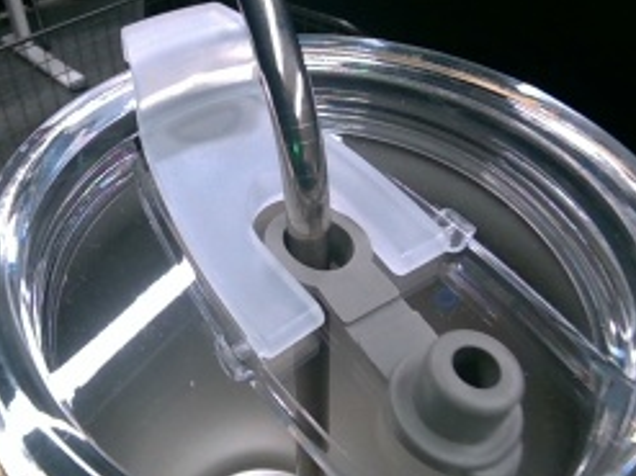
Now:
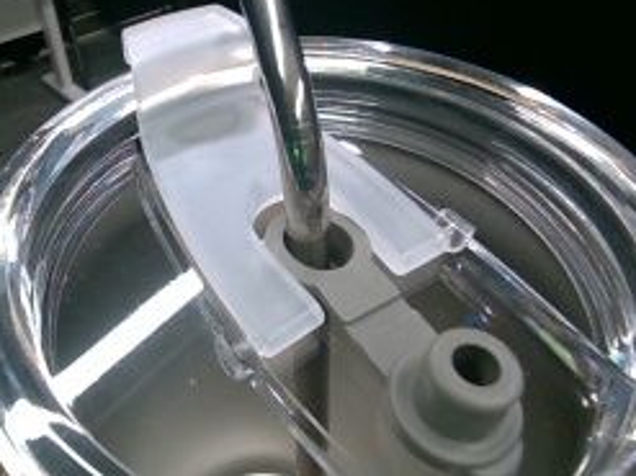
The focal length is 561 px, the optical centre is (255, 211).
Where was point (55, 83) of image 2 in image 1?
[15, 44]
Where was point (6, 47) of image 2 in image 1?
out of view
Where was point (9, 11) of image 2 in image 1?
out of view
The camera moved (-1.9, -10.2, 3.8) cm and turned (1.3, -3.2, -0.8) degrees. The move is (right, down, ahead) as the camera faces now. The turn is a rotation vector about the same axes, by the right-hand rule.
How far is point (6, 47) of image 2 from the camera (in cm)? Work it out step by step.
Match in image 1: out of view, so can't triangulate
Depth ~ 207.2 cm
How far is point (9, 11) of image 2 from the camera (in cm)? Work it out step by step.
Match in image 1: out of view, so can't triangulate
Depth ~ 178.1 cm
